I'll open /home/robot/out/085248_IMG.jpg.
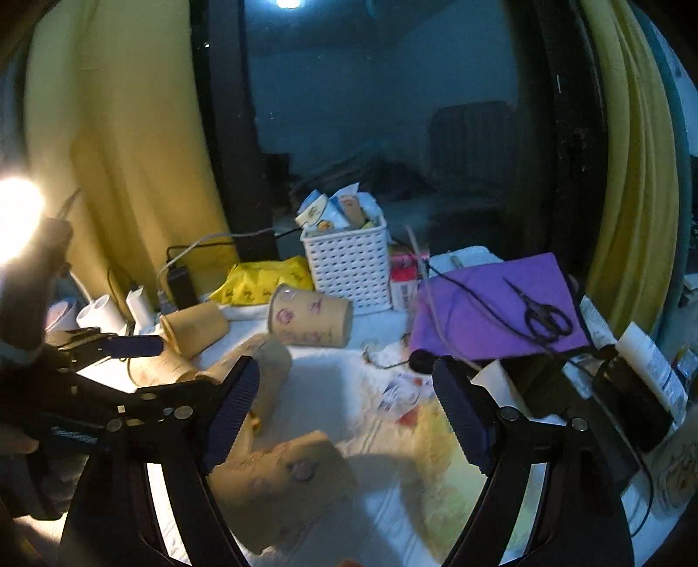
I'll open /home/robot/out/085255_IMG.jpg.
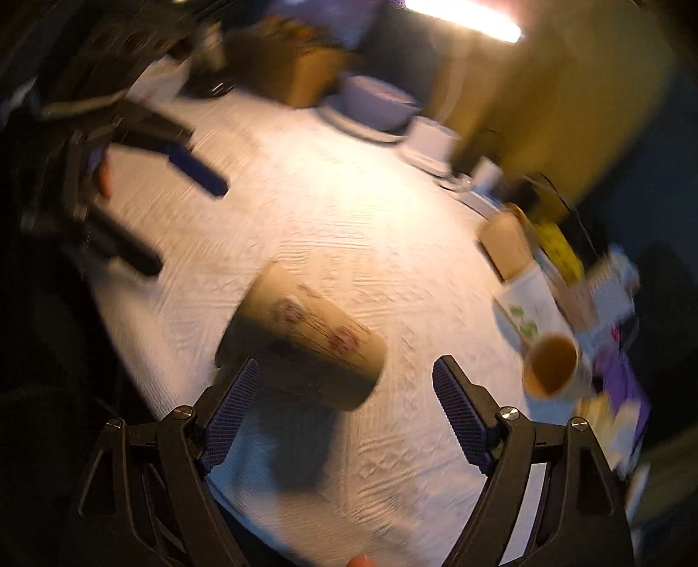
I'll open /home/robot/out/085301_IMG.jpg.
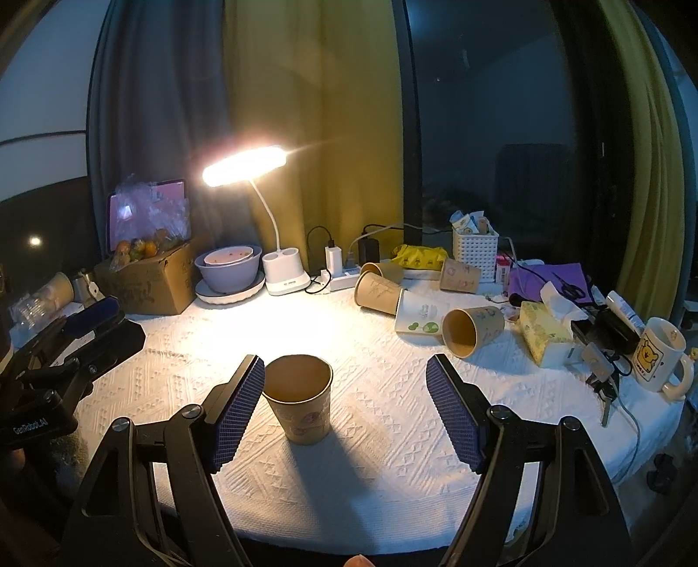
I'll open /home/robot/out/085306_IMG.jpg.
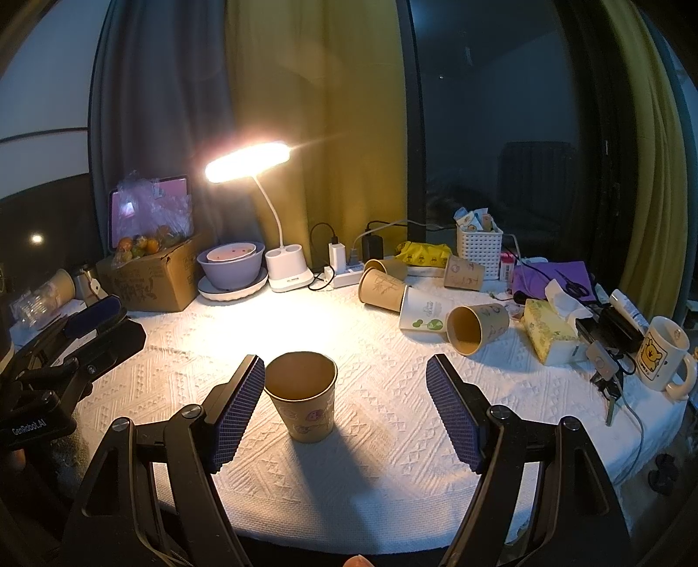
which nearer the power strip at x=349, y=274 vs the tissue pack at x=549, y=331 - The tissue pack.
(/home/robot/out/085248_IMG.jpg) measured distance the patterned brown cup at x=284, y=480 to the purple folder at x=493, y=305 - 26 centimeters.
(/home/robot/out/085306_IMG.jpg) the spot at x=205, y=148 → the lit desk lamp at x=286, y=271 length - 38 centimeters.
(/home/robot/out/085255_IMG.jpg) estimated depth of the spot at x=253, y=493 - 12 centimeters.
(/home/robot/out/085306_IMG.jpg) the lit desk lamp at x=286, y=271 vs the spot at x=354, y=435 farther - The lit desk lamp at x=286, y=271.
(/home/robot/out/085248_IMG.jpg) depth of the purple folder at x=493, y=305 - 26 centimeters.
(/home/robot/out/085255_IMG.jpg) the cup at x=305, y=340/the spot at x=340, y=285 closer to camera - The cup at x=305, y=340.
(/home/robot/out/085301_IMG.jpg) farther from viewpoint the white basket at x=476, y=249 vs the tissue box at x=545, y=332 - The white basket.
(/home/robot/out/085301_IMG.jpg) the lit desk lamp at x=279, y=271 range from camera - 62 centimeters.
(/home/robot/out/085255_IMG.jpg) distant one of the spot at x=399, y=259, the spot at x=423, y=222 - The spot at x=423, y=222.
